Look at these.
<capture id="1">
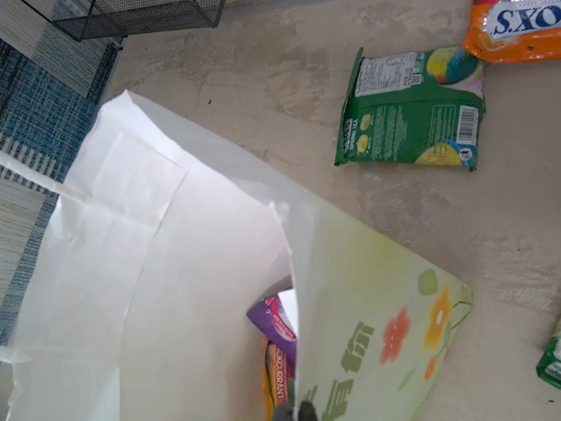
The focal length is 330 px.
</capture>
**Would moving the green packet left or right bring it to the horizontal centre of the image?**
Left.

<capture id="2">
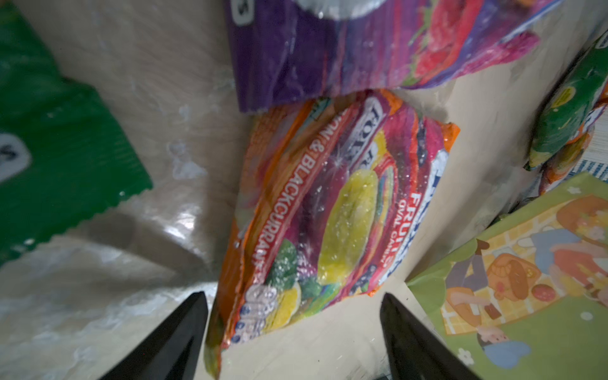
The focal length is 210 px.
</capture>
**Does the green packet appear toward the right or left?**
Left.

